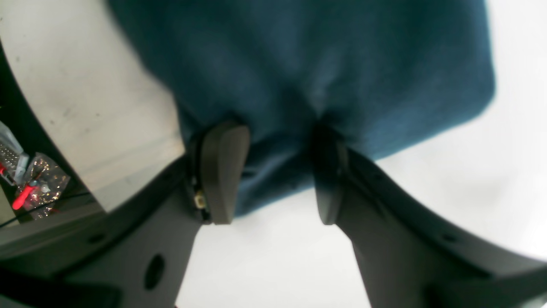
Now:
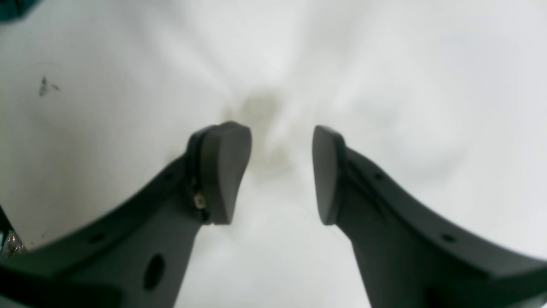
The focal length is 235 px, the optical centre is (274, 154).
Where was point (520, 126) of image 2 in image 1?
out of view
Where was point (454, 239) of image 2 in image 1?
on the gripper
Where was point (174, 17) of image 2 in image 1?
out of view
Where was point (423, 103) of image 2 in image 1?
out of view
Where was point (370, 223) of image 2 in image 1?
on the gripper
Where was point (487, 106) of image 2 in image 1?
out of view
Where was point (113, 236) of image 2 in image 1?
on the gripper
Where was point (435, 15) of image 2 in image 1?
out of view
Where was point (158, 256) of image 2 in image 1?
on the gripper
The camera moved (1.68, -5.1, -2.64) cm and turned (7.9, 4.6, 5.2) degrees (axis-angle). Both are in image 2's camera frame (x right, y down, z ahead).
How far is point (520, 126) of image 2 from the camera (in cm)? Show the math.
Same point in image 1: out of view, so can't triangulate
Depth by eye: about 16.6 cm
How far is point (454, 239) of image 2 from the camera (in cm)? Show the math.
Same point in image 1: it moves with the camera, so can't triangulate
Depth by eye: about 5.2 cm
